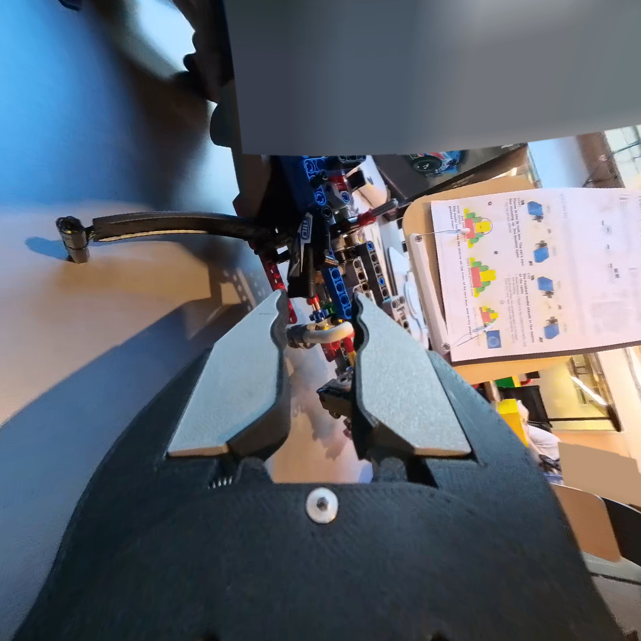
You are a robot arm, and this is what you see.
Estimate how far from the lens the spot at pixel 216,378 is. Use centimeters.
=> 8.2 centimetres
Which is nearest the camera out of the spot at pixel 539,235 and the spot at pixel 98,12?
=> The spot at pixel 98,12
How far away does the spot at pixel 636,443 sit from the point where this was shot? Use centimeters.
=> 429.9 centimetres
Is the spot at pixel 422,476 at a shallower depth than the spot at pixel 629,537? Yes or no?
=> Yes
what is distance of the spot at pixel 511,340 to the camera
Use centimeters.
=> 46.2 centimetres
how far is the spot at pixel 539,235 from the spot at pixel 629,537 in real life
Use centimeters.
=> 170.9 centimetres
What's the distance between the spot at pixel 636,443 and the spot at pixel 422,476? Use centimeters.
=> 684.9 centimetres
